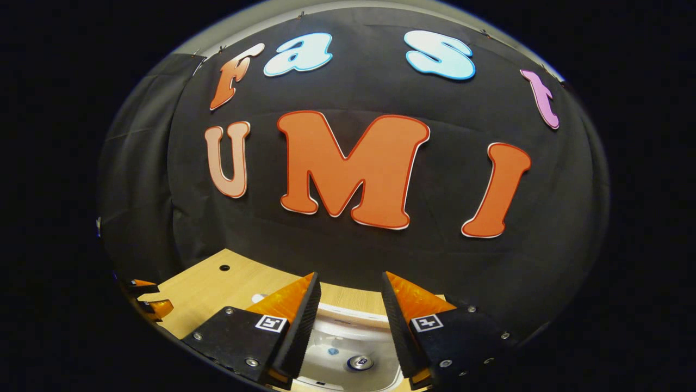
Q: I want to know how far pixel (314, 251) is from the camera. Roughly is fine.
A: approximately 485 millimeters
Q: Pixel (389, 137) and pixel (472, 288): which one is nearer to the camera?
A: pixel (389, 137)
Q: How much greater is the camera distance to pixel (235, 289) than to pixel (447, 237)? Roughly is fine.
A: approximately 76 millimeters
Q: How much distance separates the camera from pixel (308, 250)? Roughly is fine.
A: approximately 489 millimeters
Q: Work out how far pixel (235, 289) is from pixel (314, 251). Roughly is fine.
A: approximately 366 millimeters
